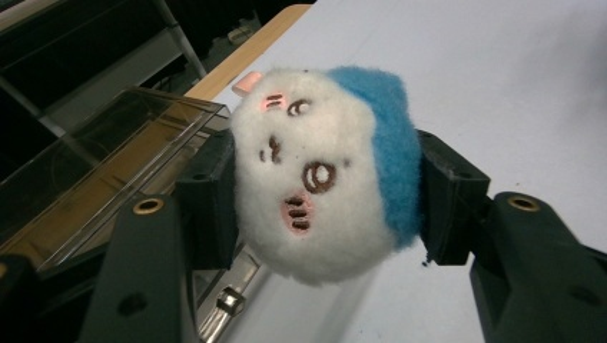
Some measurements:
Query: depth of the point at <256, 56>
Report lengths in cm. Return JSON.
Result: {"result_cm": 49.6}
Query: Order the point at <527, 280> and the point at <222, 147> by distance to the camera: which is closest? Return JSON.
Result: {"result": "point at <527, 280>"}
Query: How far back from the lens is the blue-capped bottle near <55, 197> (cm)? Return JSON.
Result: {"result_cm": null}
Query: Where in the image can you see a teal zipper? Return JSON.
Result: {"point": null}
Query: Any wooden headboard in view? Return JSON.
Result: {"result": false}
